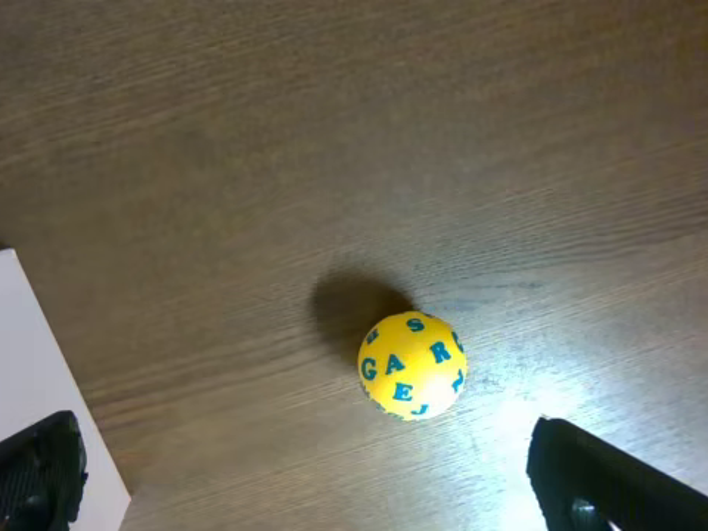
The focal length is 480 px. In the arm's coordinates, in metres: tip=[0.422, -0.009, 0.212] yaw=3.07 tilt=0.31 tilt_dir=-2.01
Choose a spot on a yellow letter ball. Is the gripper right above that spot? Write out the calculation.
Yellow letter ball: pixel (413, 366)
Going straight down, the gripper lands at: (275, 270)
Offset right in the image ≈ 0.074 m
Offset up in the image ≈ -0.045 m
Image right, in the arm's axes = (cos(yaw), sin(yaw)) = (cos(3.07), sin(3.07)) = (-0.997, 0.072)
Image up, in the arm's axes = (-sin(yaw), cos(yaw)) = (-0.072, -0.997)
Move = offset right × image right + offset up × image up = 0.074 × (-0.997, 0.072) + (-0.045) × (-0.072, -0.997) = (-0.071, 0.050) m
Target = tip + move = (0.422, -0.009) + (-0.071, 0.050) = (0.351, 0.041) m
Distance to move = √((-0.071)² + 0.050²) = 0.087 m
Lined up (within 0.02 m)? 0.087 ≥ 0.02, so no
